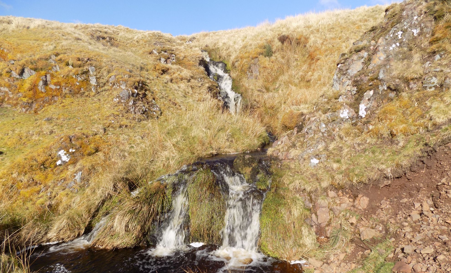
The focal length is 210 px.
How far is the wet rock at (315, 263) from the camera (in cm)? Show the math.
Edges: (308, 259), (322, 265)
True size ≈ 31.7 cm
Size in the image = √((322 - 308)² + (265 - 259)²) = 15 px
Distance from the camera = focal length · true size / size in the image = 210 · 31.7 / 15 = 443.8 cm
